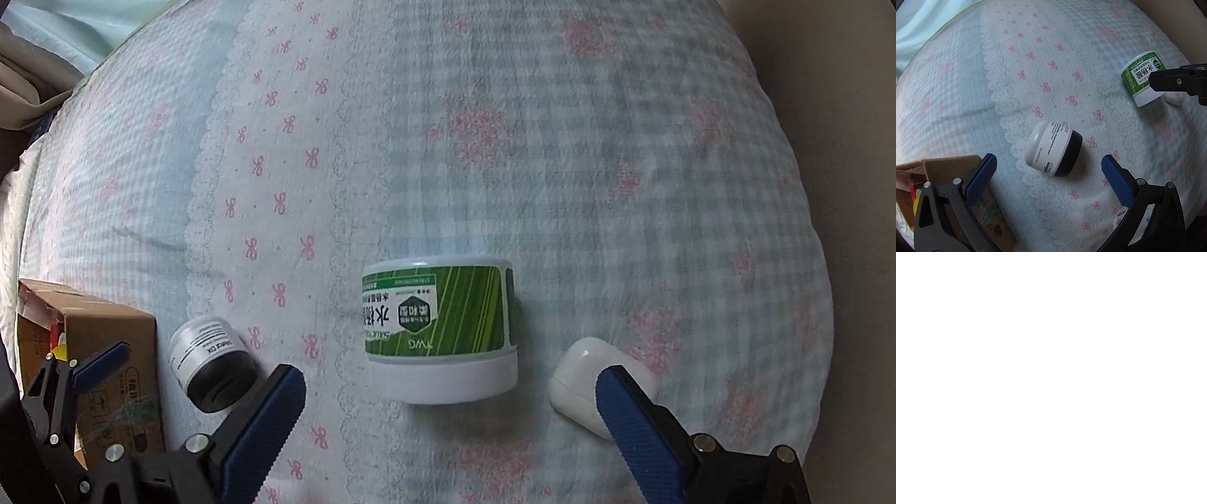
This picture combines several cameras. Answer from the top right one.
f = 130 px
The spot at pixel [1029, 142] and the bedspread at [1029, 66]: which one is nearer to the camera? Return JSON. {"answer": "spot at pixel [1029, 142]"}
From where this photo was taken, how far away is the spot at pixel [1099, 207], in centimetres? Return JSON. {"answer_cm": 14.0}
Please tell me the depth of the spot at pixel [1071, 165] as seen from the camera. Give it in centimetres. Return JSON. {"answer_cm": 11.0}
